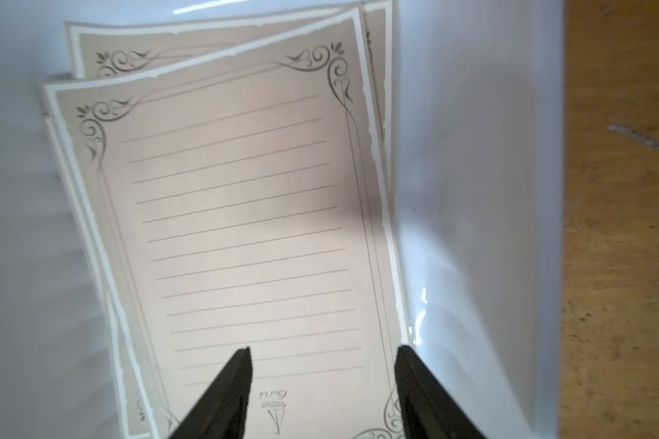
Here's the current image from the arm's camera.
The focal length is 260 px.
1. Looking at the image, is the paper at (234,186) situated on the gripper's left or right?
left
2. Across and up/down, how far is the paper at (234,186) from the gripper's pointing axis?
0.050m left and 0.030m up
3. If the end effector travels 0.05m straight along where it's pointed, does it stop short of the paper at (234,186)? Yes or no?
Yes
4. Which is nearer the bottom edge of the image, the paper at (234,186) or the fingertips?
The fingertips
